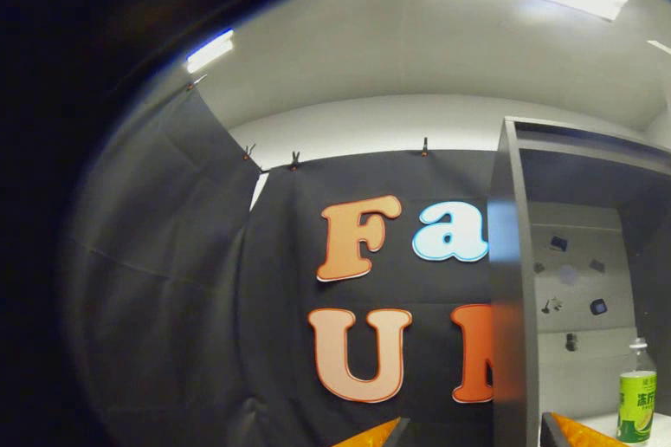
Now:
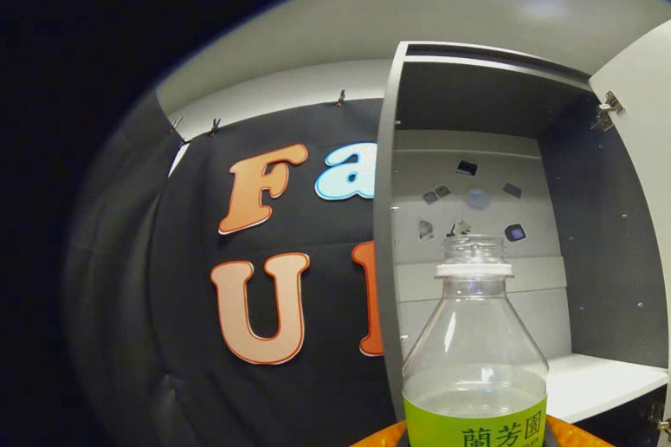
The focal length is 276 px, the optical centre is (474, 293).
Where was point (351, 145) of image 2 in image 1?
[443, 203]
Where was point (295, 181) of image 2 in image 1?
[392, 236]
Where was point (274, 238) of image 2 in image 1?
[375, 292]
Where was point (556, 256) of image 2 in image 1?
[631, 328]
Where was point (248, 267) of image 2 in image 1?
[350, 316]
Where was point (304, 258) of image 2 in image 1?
[407, 315]
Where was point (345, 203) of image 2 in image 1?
[442, 264]
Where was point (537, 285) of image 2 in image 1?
[612, 353]
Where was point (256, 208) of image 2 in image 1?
[356, 259]
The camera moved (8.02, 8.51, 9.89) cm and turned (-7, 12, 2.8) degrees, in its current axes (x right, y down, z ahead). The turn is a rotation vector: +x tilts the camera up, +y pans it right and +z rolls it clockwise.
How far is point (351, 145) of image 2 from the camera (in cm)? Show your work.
In image 1: (443, 203)
Lens distortion: too large to triangulate
Estimated depth ≈ 64.1 cm
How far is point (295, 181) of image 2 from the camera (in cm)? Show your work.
In image 1: (392, 236)
Lens distortion: too large to triangulate
Estimated depth ≈ 58.6 cm
